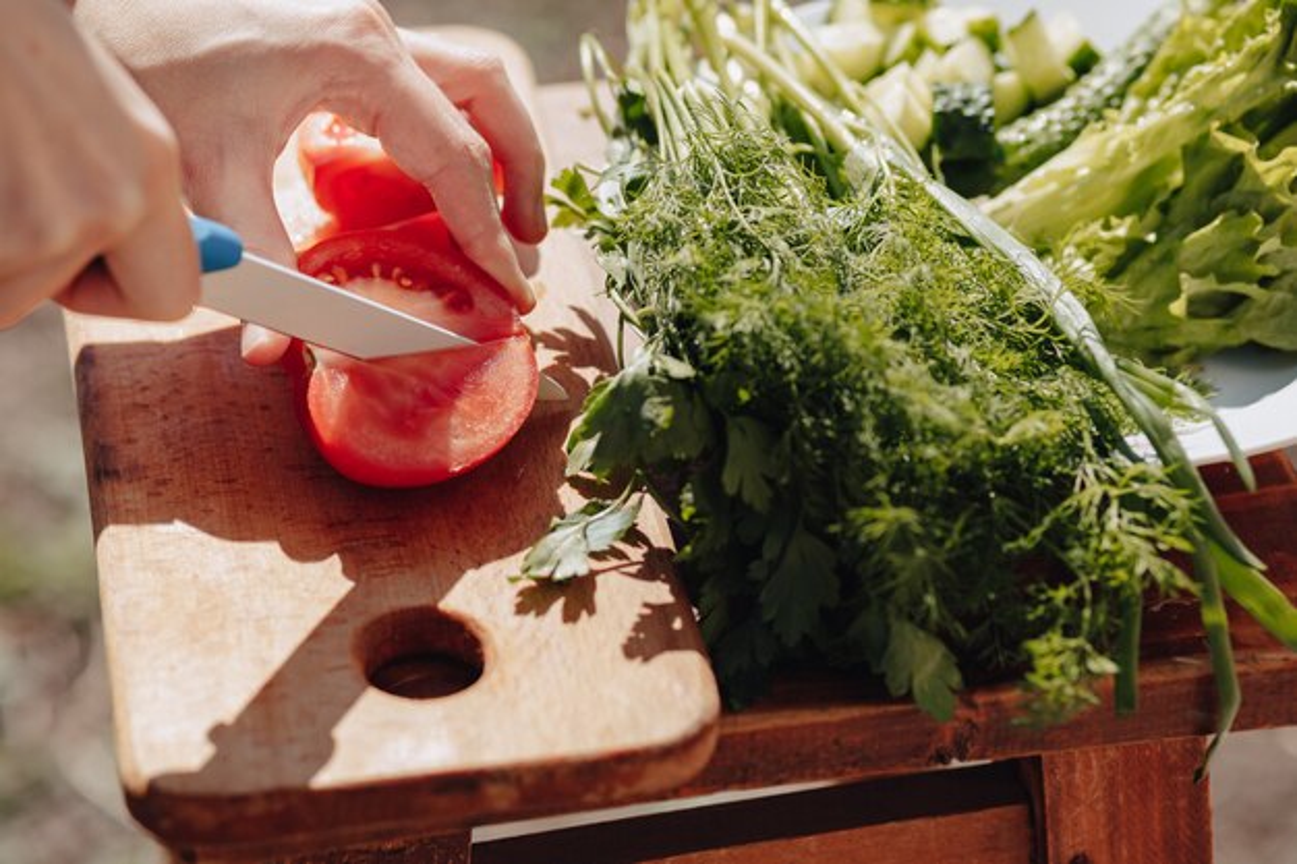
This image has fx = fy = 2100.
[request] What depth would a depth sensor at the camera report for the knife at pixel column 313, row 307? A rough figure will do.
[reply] The camera sees the knife at pixel column 313, row 307 at a depth of 57 cm.
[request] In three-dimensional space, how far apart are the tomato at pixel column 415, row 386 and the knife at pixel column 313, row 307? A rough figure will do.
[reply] As the crow flies, the tomato at pixel column 415, row 386 to the knife at pixel column 313, row 307 is 5 cm.
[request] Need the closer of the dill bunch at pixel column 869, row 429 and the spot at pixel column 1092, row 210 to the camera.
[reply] Of the dill bunch at pixel column 869, row 429 and the spot at pixel column 1092, row 210, the one in front from the camera's view is the dill bunch at pixel column 869, row 429.
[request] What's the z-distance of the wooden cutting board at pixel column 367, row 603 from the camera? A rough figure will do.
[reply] From where the picture was taken, the wooden cutting board at pixel column 367, row 603 is about 58 cm away.
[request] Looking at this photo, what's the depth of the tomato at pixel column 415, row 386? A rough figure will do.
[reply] The tomato at pixel column 415, row 386 is at a depth of 61 cm.
